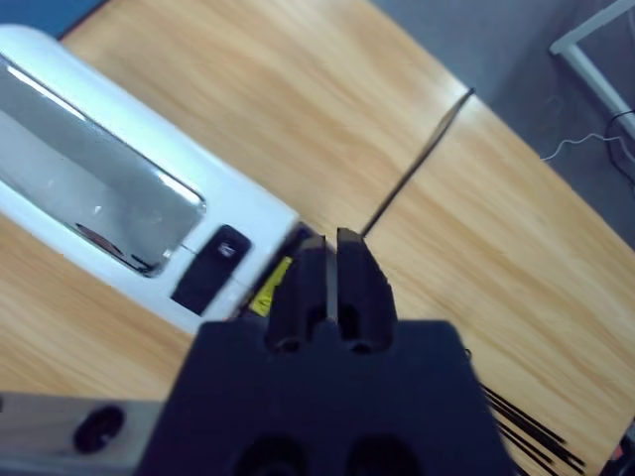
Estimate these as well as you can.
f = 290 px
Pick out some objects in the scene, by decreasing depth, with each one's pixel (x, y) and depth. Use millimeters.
- white metal frame: [567, 46]; 1237 mm
- thin black stick: [554, 447]; 463 mm
- thin black stick: [446, 121]; 412 mm

